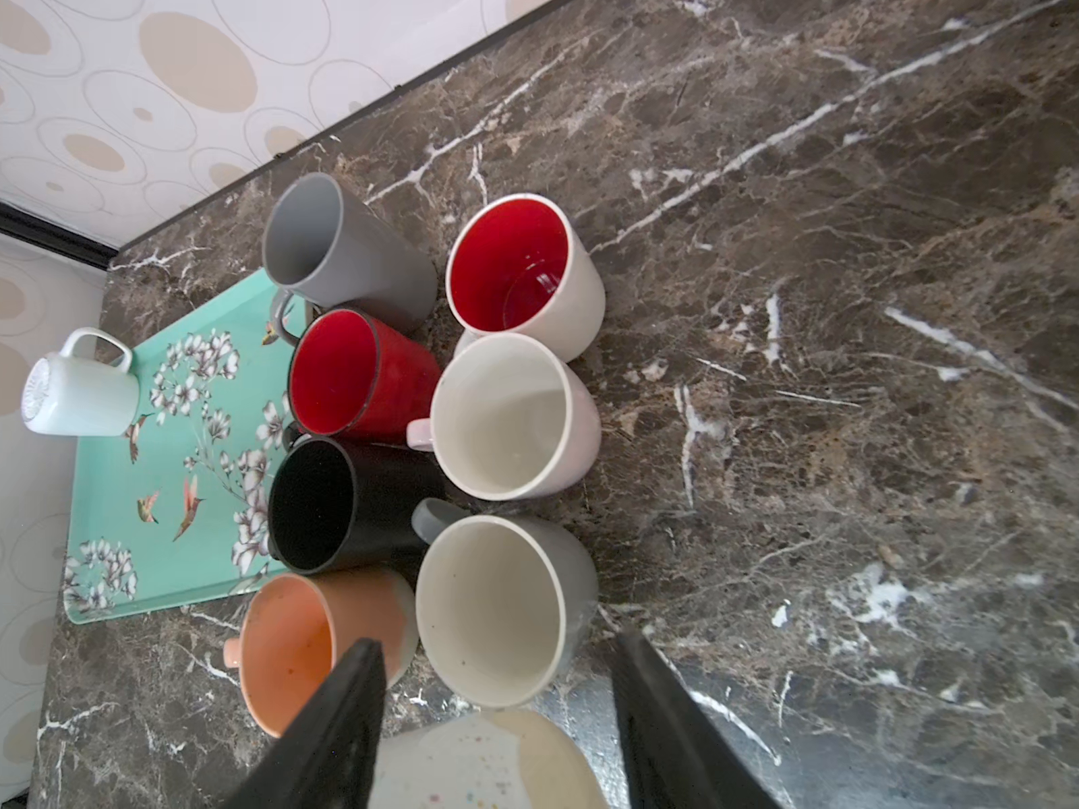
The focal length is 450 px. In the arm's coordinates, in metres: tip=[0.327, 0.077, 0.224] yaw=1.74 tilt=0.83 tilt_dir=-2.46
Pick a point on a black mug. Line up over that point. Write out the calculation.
Black mug: pixel (371, 490)
Spot straight below the gripper: (658, 564)
Error right in the image ~ -0.156 m
Error up in the image ~ 0.042 m
Image right, in the arm's axes = (cos(yaw), sin(yaw)) = (cos(1.74), sin(1.74)) = (-0.168, 0.986)
Image up, in the arm's axes = (-sin(yaw), cos(yaw)) = (-0.986, -0.168)
Move = error right * image right + error up * image up = -0.156 * (-0.168, 0.986) + 0.042 * (-0.986, -0.168) = (-0.015, -0.161) m
New position = tip + move = (0.327, 0.077) + (-0.015, -0.161) = (0.312, -0.084) m
Length of the move = sqrt((-0.015)**2 + (-0.161)**2) = 0.162 m
Lined up before the move (within 0.02 m)? 0.162 >= 0.02, so no
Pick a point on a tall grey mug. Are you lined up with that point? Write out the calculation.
Tall grey mug: pixel (334, 257)
Spot straight below the gripper: (658, 564)
Error right in the image ~ -0.171 m
Error up in the image ~ 0.182 m
Image right, in the arm's axes = (cos(yaw), sin(yaw)) = (cos(1.74), sin(1.74)) = (-0.168, 0.986)
Image up, in the arm's axes = (-sin(yaw), cos(yaw)) = (-0.986, -0.168)
Move = error right * image right + error up * image up = -0.171 * (-0.168, 0.986) + 0.182 * (-0.986, -0.168) = (-0.151, -0.199) m
New position = tip + move = (0.327, 0.077) + (-0.151, -0.199) = (0.176, -0.122) m
Length of the move = sqrt((-0.151)**2 + (-0.199)**2) = 0.250 m
Lined up (within 0.02 m)? 0.250 >= 0.02, so no
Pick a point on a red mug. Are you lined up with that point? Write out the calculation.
Red mug: pixel (334, 397)
Spot straight below the gripper: (658, 564)
Error right in the image ~ -0.229 m
Error up in the image ~ 0.113 m
Image right, in the arm's axes = (cos(yaw), sin(yaw)) = (cos(1.74), sin(1.74)) = (-0.168, 0.986)
Image up, in the arm's axes = (-sin(yaw), cos(yaw)) = (-0.986, -0.168)
Move = error right * image right + error up * image up = -0.229 * (-0.168, 0.986) + 0.113 * (-0.986, -0.168) = (-0.073, -0.245) m
New position = tip + move = (0.327, 0.077) + (-0.073, -0.245) = (0.254, -0.168) m
Length of the move = sqrt((-0.073)**2 + (-0.245)**2) = 0.256 m
Lined up (within 0.02 m)? 0.256 >= 0.02, so no
